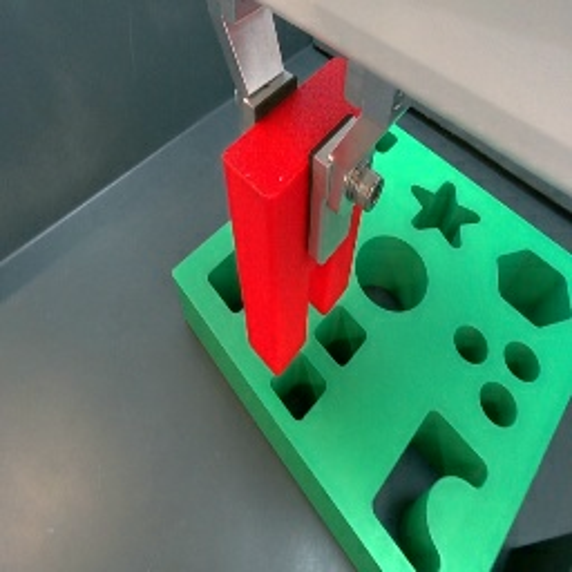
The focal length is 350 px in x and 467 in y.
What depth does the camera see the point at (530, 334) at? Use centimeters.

23 centimeters

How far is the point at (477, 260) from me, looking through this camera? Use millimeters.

259 millimeters

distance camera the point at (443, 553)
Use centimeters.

18 centimeters

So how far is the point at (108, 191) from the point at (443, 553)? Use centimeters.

36 centimeters

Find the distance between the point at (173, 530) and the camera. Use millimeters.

223 millimeters

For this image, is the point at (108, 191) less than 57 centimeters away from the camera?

Yes

